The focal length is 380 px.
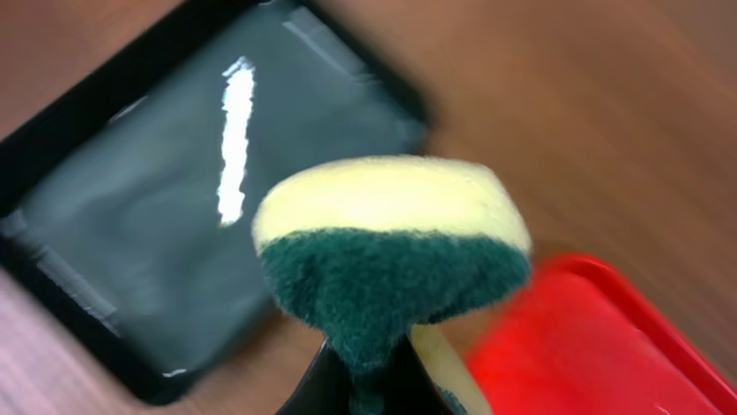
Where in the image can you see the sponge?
(392,259)

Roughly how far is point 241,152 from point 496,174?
0.203 meters

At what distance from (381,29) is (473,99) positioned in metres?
0.098

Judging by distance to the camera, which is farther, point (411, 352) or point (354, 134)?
point (354, 134)

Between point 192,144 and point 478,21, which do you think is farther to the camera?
point 478,21

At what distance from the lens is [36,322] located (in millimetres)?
245

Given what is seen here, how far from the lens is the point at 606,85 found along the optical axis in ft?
1.107

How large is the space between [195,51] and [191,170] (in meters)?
0.095

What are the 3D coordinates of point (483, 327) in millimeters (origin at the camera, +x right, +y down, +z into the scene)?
(86, 90, 283)

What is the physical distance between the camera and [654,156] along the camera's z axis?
0.332 metres

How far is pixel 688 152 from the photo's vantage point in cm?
33.7

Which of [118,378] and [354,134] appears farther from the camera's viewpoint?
[354,134]

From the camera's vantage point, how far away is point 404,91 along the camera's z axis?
0.308m

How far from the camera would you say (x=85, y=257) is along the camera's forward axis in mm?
252

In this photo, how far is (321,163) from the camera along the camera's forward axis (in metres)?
0.285

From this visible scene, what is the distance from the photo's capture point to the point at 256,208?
27.3cm

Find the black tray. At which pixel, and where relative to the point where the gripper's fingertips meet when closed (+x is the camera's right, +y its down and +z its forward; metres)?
(127,242), offset (-0.167, -0.010, 0.162)

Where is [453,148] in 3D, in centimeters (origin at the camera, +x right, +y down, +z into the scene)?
(6.8, -4.9, 30.6)

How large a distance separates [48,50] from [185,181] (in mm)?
143
